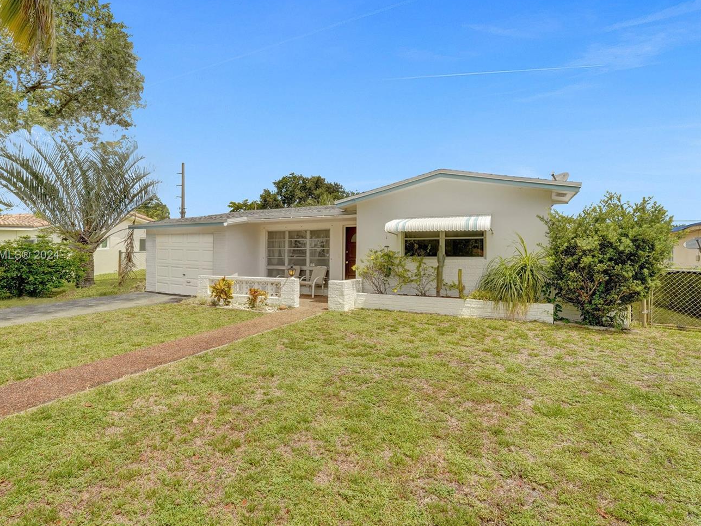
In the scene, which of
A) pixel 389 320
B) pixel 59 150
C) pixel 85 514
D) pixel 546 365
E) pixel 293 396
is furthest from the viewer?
pixel 59 150

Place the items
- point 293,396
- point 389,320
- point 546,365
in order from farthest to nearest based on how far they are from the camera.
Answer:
point 389,320 > point 546,365 > point 293,396

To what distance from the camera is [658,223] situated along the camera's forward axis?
411 inches

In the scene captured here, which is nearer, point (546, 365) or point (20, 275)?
point (546, 365)

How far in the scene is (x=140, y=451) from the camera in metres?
3.99

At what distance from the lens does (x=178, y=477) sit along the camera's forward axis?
3.63 meters

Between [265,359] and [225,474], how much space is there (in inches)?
137

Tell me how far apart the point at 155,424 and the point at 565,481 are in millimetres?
4739

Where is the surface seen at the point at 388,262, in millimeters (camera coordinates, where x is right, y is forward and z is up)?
(1327, 13603, 41)

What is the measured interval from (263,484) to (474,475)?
218 cm

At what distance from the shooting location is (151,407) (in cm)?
500

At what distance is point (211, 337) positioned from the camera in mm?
8865

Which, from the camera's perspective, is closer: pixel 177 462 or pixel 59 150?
pixel 177 462

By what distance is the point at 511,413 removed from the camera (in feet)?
17.5

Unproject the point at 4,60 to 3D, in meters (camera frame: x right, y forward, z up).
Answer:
(-16.08, 15.35, 9.41)

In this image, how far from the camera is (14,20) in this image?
7.06 m

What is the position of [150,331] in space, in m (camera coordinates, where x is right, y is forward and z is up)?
(-5.41, 9.38, -1.85)

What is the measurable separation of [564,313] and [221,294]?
38.1 ft

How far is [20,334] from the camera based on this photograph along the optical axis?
8796mm

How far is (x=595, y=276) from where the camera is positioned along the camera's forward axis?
10.5 meters

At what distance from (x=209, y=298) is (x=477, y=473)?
1237 cm

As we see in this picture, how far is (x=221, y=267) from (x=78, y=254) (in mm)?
8737

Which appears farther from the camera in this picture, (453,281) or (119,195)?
(119,195)
